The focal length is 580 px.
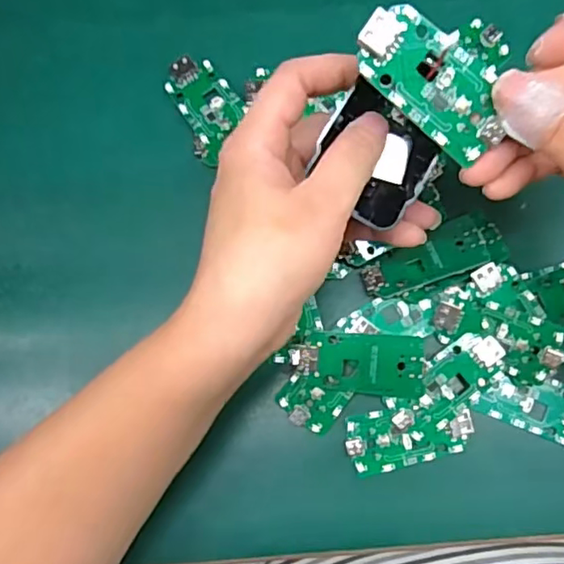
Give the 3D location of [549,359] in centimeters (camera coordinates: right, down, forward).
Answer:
(13.4, 3.9, 27.9)

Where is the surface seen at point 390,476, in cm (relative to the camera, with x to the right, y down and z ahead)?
(5.7, 10.1, 29.2)

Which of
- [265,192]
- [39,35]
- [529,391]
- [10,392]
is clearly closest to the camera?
[265,192]

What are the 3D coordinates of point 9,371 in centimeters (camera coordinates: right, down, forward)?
(-14.4, 4.9, 32.3)

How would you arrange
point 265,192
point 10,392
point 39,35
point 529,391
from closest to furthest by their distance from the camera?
point 265,192
point 529,391
point 10,392
point 39,35

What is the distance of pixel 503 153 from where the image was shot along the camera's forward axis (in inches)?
9.01

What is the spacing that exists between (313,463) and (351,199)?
0.471ft

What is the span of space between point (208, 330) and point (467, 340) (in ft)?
0.467

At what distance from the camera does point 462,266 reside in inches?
11.47

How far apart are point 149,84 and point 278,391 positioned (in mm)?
186

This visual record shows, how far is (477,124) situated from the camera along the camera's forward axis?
0.224 m

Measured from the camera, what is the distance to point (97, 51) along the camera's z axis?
352 millimetres

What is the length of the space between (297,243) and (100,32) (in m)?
0.214

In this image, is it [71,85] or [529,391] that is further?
[71,85]

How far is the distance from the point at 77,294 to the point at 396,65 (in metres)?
0.206

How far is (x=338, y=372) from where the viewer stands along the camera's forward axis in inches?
11.57

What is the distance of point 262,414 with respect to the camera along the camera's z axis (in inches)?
11.85

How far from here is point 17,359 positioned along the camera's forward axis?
32.3 cm

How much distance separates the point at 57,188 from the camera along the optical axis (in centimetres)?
33.8

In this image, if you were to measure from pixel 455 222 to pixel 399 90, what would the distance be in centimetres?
10.1

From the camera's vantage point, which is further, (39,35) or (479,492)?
(39,35)

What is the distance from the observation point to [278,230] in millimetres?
214

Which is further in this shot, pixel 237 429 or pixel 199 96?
pixel 199 96
